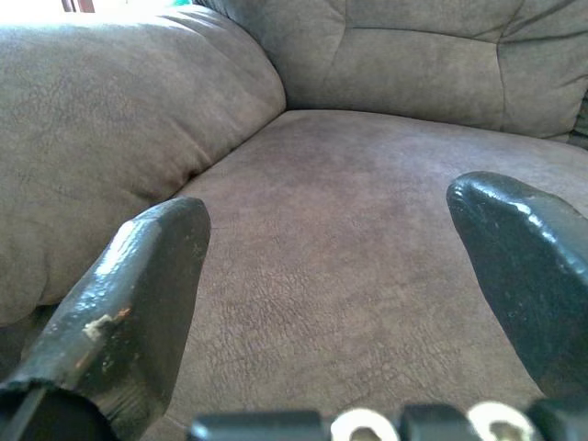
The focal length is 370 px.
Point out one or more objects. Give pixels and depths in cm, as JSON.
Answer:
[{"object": "sofa seat", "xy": [331, 239], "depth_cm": 28.4}]

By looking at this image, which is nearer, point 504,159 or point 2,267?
point 2,267

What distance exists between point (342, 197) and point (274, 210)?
0.061 meters

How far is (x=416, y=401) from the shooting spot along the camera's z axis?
0.682 feet

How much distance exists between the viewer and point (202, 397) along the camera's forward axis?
225 millimetres

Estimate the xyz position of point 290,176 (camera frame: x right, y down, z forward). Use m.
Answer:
(-0.002, -0.036, 0.360)

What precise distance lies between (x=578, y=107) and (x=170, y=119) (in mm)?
565

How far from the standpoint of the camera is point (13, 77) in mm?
266

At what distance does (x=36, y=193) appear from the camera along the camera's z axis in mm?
236

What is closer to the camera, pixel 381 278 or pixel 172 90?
pixel 381 278

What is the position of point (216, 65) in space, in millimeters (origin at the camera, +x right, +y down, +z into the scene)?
(-97, -188, 468)

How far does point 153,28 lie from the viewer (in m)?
0.441

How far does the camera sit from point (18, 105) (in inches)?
10.00

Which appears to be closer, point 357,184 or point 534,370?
point 534,370

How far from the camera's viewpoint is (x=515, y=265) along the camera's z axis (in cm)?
7.5

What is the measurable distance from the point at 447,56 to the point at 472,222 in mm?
525

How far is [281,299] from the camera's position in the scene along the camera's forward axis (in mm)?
250

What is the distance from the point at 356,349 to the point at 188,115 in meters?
0.283
